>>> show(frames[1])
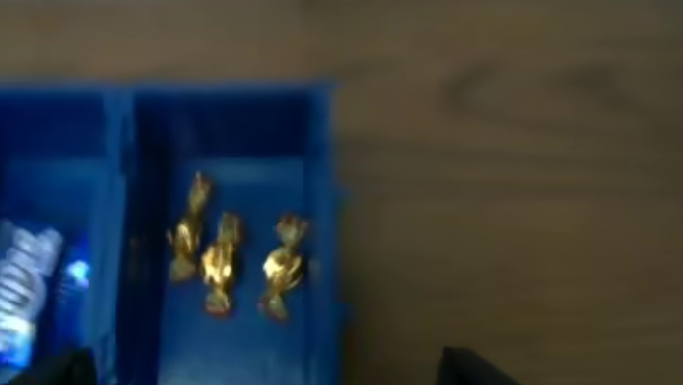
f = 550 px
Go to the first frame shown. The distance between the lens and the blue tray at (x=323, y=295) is 23.3 centimeters.
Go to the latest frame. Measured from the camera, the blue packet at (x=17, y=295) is 27.1 centimeters away.
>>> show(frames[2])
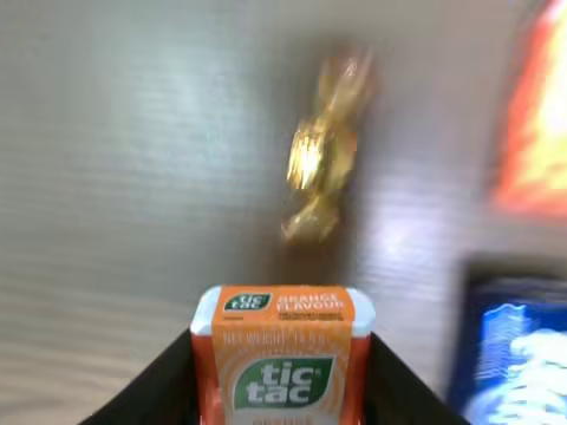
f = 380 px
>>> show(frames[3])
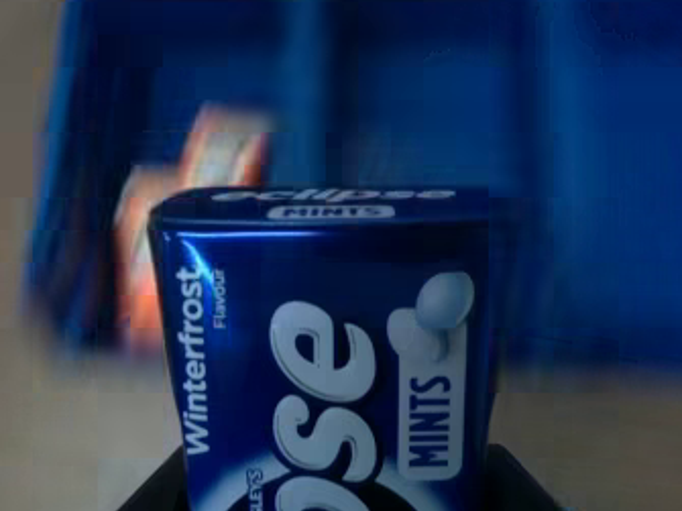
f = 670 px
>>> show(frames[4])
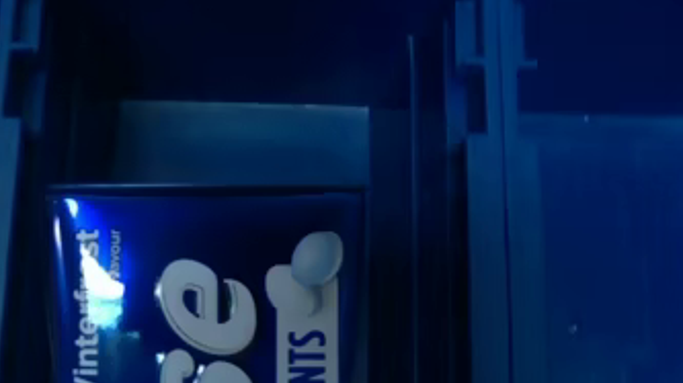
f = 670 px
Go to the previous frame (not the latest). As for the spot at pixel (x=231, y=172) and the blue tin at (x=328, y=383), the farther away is the spot at pixel (x=231, y=172).
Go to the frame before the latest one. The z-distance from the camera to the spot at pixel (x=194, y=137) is 30.5 centimeters.
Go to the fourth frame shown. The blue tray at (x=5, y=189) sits 11.8 centimeters from the camera.
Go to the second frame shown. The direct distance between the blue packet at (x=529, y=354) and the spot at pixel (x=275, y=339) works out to 8.4 centimeters.
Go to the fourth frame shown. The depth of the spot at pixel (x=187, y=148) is 19.7 centimeters.
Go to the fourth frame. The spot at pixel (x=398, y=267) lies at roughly 16.4 centimeters from the camera.
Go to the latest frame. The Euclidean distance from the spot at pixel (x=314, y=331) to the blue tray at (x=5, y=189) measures 7.8 centimeters.
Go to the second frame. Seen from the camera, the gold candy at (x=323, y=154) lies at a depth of 11.9 centimeters.
